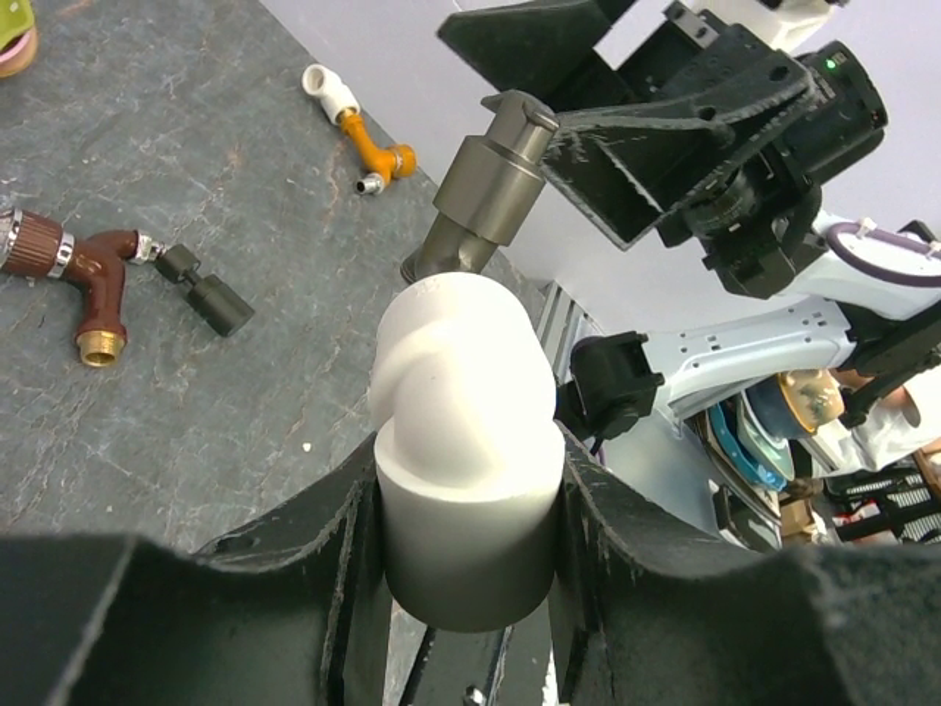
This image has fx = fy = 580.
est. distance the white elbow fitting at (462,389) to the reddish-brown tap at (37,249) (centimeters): 35.1
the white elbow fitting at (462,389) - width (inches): 1.4
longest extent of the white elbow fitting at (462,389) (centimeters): 7.3
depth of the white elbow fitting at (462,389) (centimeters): 10.0
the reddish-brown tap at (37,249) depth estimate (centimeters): 33.2
